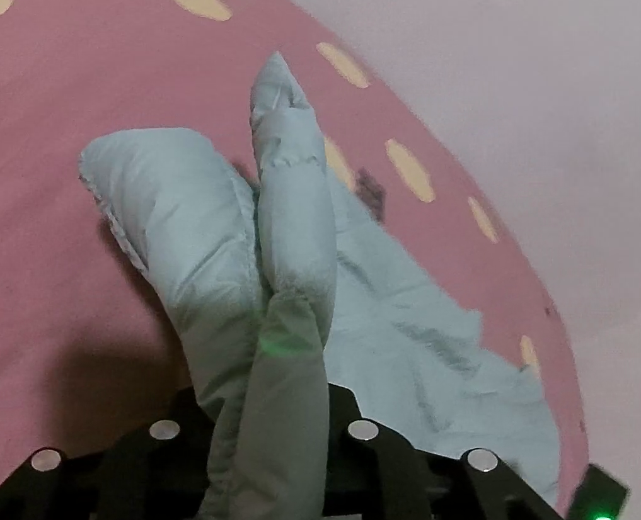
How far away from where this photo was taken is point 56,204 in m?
0.151

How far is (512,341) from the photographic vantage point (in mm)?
548

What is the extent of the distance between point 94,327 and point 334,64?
0.552 metres

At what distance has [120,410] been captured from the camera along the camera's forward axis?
13.2cm

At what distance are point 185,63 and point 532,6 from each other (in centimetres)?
72.8

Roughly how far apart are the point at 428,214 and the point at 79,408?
0.466 meters

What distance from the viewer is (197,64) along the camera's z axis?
29.5 centimetres

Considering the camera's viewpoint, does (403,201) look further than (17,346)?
Yes

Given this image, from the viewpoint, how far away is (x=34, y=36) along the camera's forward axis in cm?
17.8

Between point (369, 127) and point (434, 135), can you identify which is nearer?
point (369, 127)

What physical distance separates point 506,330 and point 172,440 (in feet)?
1.894

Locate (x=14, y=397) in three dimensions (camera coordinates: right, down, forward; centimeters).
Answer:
(-11.0, 5.2, 10.1)

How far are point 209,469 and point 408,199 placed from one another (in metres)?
0.442

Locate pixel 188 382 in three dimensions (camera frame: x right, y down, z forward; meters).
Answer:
(-0.059, 0.056, 0.162)

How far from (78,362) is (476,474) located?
144 mm

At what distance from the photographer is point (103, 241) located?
16.2cm

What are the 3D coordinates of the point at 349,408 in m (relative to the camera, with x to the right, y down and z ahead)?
(0.008, 0.036, 0.089)

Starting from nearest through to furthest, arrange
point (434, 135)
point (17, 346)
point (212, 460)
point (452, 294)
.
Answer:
point (212, 460) < point (17, 346) < point (452, 294) < point (434, 135)

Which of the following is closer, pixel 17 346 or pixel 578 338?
pixel 17 346

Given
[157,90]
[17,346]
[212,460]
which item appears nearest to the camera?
[212,460]

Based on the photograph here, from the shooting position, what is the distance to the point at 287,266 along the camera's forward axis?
109 millimetres

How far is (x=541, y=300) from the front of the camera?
90.6cm

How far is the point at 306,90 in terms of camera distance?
42.5 centimetres
